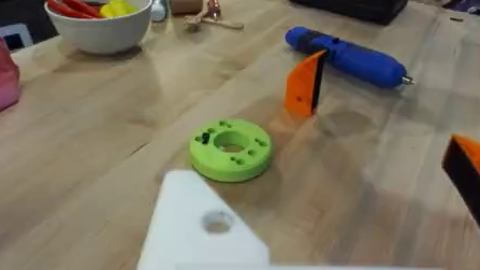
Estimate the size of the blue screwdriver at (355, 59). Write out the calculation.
Real span: about 21.5 cm
Opposite edges: (287, 32), (413, 83)
Span in pixels = sqrt((413 - 287)^2 + (83 - 32)^2) = 136 px
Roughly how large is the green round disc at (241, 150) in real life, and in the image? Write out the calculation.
Real span: about 8.7 cm
Opposite edges: (189, 150), (272, 150)
Span in pixels = 272 - 189 = 83 px
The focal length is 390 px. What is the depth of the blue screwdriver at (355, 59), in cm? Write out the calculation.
Distance = focal length * real span / span in pixels = 390 * 21.5 / 136 = 61.7 cm
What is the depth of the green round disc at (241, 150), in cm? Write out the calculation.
Distance = focal length * real span / span in pixels = 390 * 8.7 / 83 = 40.9 cm
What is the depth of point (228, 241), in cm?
12.7
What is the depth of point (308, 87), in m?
0.484
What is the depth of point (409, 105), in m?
0.542
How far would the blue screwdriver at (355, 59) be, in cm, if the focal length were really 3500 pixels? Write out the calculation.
Distance = focal length * real span / span in pixels = 3500 * 21.5 / 136 = 553.3 cm
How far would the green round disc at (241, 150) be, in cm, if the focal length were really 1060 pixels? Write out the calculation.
Distance = focal length * real span / span in pixels = 1060 * 8.7 / 83 = 111.1 cm
